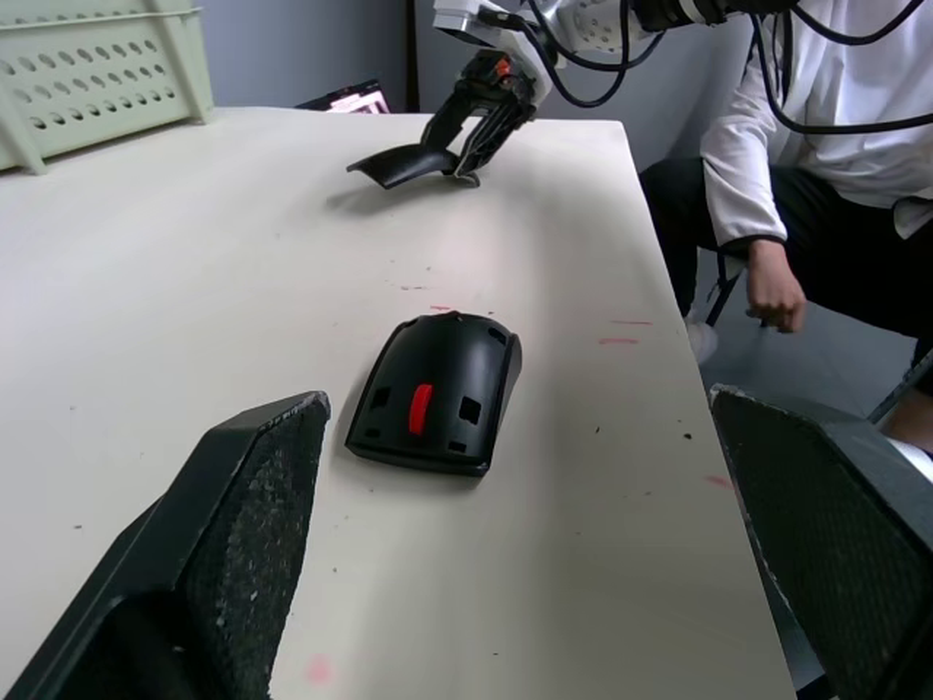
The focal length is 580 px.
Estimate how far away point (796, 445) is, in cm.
7.8
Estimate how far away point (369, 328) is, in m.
0.309
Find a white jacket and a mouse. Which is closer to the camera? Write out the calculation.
White jacket: pixel (879, 80), depth ≈ 84.2 cm
Mouse: pixel (442, 379), depth ≈ 22.8 cm
Compare the depths: 22.8 < 84.2
Answer: mouse
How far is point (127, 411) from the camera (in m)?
0.251
